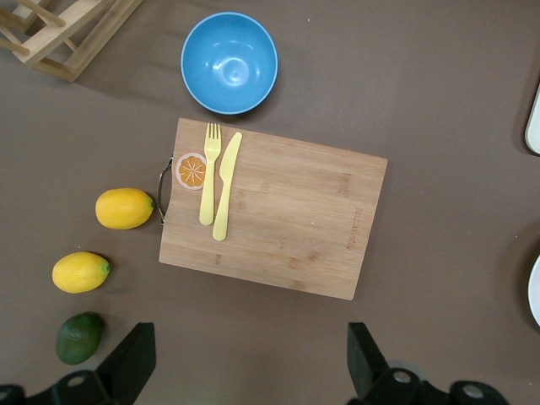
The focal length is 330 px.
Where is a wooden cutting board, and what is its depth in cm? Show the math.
Location: (305, 197)
Edges: (171, 189), (370, 230)
Size in pixels = √((370 − 171)² + (230 − 189)²) = 203 px
Actual size ≈ 32.1 cm
Depth = focal length × actual size / size in pixels = 330 × 32.1 / 203 = 52.2 cm
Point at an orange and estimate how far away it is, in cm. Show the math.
Location: (190, 164)
Edges: (188, 188), (192, 153)
Size in pixels = √((192 − 188)² + (188 − 153)²) = 35 px
Actual size ≈ 5.5 cm
Depth = focal length × actual size / size in pixels = 330 × 5.5 / 35 = 51.9 cm
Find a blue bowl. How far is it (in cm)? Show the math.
Location: (229, 55)
Edges: (193, 28), (264, 98)
Size in pixels = √((264 − 193)² + (98 − 28)²) = 100 px
Actual size ≈ 13.5 cm
Depth = focal length × actual size / size in pixels = 330 × 13.5 / 100 = 44.5 cm
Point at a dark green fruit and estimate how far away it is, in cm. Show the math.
Location: (79, 335)
Edges: (58, 333), (99, 343)
Size in pixels = √((99 − 58)² + (343 − 333)²) = 42 px
Actual size ≈ 6.4 cm
Depth = focal length × actual size / size in pixels = 330 × 6.4 / 42 = 50.3 cm
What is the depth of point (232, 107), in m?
0.480
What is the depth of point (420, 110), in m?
0.503
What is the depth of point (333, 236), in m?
0.524
